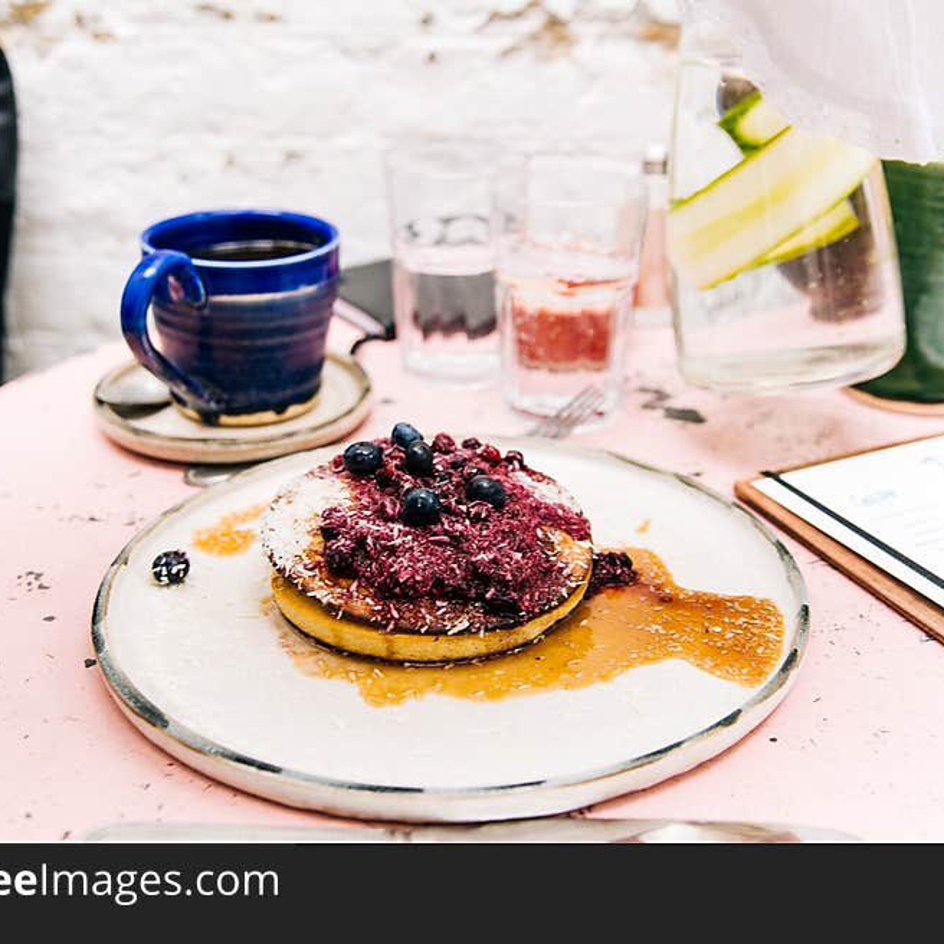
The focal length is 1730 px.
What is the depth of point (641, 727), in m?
0.618
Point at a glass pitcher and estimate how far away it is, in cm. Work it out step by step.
Position in the image: (774, 241)
Opposite edges: (700, 30), (823, 384)
Span in pixels = √((823 − 700)² + (384 − 30)²) = 375 px
Real span ≈ 17.5 cm
Depth = focal length × real span ÷ span in pixels = 1730 × 17.5 ÷ 375 = 80.7 cm
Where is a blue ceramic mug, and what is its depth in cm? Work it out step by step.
Position in the image: (233, 311)
Opposite edges: (210, 423), (256, 210)
Span in pixels = √((256 − 210)² + (423 − 210)²) = 218 px
Real span ≈ 10.3 cm
Depth = focal length × real span ÷ span in pixels = 1730 × 10.3 ÷ 218 = 81.7 cm
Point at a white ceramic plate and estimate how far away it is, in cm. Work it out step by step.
Position in the image: (433, 738)
Opposite edges: (111, 681), (802, 652)
Span in pixels = √((802 − 111)² + (681 − 652)²) = 692 px
Real span ≈ 25.2 cm
Depth = focal length × real span ÷ span in pixels = 1730 × 25.2 ÷ 692 = 63.0 cm
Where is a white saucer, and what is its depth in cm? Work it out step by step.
Position in the image: (241, 439)
Opposite edges: (105, 433), (370, 407)
Span in pixels = √((370 − 105)² + (433 − 407)²) = 266 px
Real span ≈ 12.7 cm
Depth = focal length × real span ÷ span in pixels = 1730 × 12.7 ÷ 266 = 82.6 cm
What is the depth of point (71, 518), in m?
0.768
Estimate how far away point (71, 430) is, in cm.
85.5
